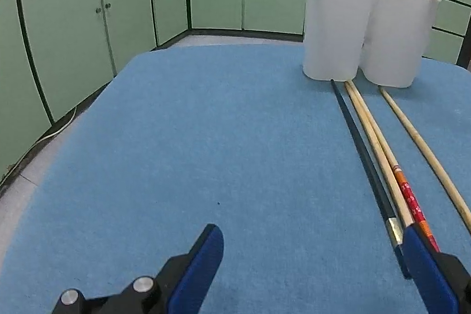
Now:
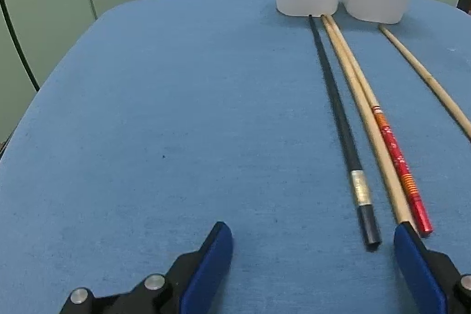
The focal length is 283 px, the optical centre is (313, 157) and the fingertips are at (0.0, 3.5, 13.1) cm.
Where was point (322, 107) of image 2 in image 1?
[352, 168]
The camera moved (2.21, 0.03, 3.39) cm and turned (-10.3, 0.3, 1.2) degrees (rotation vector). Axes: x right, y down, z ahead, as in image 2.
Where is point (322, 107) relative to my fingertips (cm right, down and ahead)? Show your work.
Same point in image 1: (352, 168)
Lens distortion: small
Without the rotation = (352, 168) rotated by (10.3, -0.3, -1.2) degrees = (351, 116)
Parallax in x = 351 - 322 = 29 px
Pixels from centre = 351 - 313 = 38 px
Depth = (focal length × move right - pixels from centre × move ahead) / parallax = (283 × 2.21 - 38 × 3.39) / 29 = (625.43 - 128.82) / 29 = 496.61 / 29 = 17.1 cm
Right of the camera = (x - centre x) × depth / focal length = (322 - 313) × 17.1 / 283 = 0.5 cm
Down from the camera = (y - centre y) × depth / focal length = (107 - 157) × 17.1 / 283 = -3.0 cm
Offset = (right, down, depth) - fingertips = (0.5, -3.0, 17.1) - (0.0, 3.5, 13.1) = (0.5, -6.5, 4.0) cm
Would closing now pinch that exact spot? no
